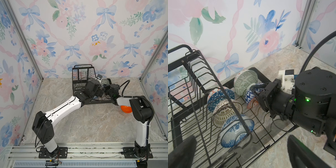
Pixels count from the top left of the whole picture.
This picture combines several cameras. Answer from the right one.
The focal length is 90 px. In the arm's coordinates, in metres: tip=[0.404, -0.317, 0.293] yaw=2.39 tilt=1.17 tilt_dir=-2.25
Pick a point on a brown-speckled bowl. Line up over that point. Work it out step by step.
Brown-speckled bowl: pixel (225, 111)
Where the gripper would land: (244, 146)
Gap right in the picture ~ -0.084 m
Gap up in the picture ~ 0.127 m
Picture right, in the arm's axes = (cos(yaw), sin(yaw)) = (cos(2.39), sin(2.39)) = (-0.731, 0.683)
Picture up, in the arm's axes = (-sin(yaw), cos(yaw)) = (-0.683, -0.731)
Move = gap right * picture right + gap up * picture up = -0.084 * (-0.731, 0.683) + 0.127 * (-0.683, -0.731) = (-0.025, -0.150) m
New position = tip + move = (0.404, -0.317) + (-0.025, -0.150) = (0.379, -0.467) m
Length of the move = sqrt((-0.025)**2 + (-0.150)**2) = 0.152 m
Lined up already (within 0.02 m)? 0.152 >= 0.02, so no
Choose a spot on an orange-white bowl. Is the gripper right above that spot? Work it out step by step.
Orange-white bowl: pixel (214, 90)
Where the gripper would land: (244, 146)
Gap right in the picture ~ -0.124 m
Gap up in the picture ~ 0.190 m
Picture right, in the arm's axes = (cos(yaw), sin(yaw)) = (cos(2.39), sin(2.39)) = (-0.731, 0.683)
Picture up, in the arm's axes = (-sin(yaw), cos(yaw)) = (-0.683, -0.731)
Move = gap right * picture right + gap up * picture up = -0.124 * (-0.731, 0.683) + 0.190 * (-0.683, -0.731) = (-0.039, -0.224) m
New position = tip + move = (0.404, -0.317) + (-0.039, -0.224) = (0.365, -0.541) m
Length of the move = sqrt((-0.039)**2 + (-0.224)**2) = 0.227 m
Lined up (within 0.02 m)? 0.227 >= 0.02, so no
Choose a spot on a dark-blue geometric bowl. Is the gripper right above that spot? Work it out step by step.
Dark-blue geometric bowl: pixel (221, 98)
Where the gripper would land: (244, 146)
Gap right in the picture ~ -0.102 m
Gap up in the picture ~ 0.168 m
Picture right, in the arm's axes = (cos(yaw), sin(yaw)) = (cos(2.39), sin(2.39)) = (-0.731, 0.683)
Picture up, in the arm's axes = (-sin(yaw), cos(yaw)) = (-0.683, -0.731)
Move = gap right * picture right + gap up * picture up = -0.102 * (-0.731, 0.683) + 0.168 * (-0.683, -0.731) = (-0.040, -0.192) m
New position = tip + move = (0.404, -0.317) + (-0.040, -0.192) = (0.364, -0.509) m
Length of the move = sqrt((-0.040)**2 + (-0.192)**2) = 0.196 m
Lined up (within 0.02 m)? 0.196 >= 0.02, so no
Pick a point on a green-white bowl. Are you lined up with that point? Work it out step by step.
Green-white bowl: pixel (245, 82)
Where the gripper would land: (244, 146)
Gap right in the picture ~ -0.011 m
Gap up in the picture ~ 0.237 m
Picture right, in the arm's axes = (cos(yaw), sin(yaw)) = (cos(2.39), sin(2.39)) = (-0.731, 0.683)
Picture up, in the arm's axes = (-sin(yaw), cos(yaw)) = (-0.683, -0.731)
Move = gap right * picture right + gap up * picture up = -0.011 * (-0.731, 0.683) + 0.237 * (-0.683, -0.731) = (-0.154, -0.181) m
New position = tip + move = (0.404, -0.317) + (-0.154, -0.181) = (0.250, -0.498) m
Length of the move = sqrt((-0.154)**2 + (-0.181)**2) = 0.238 m
Lined up (within 0.02 m)? 0.238 >= 0.02, so no
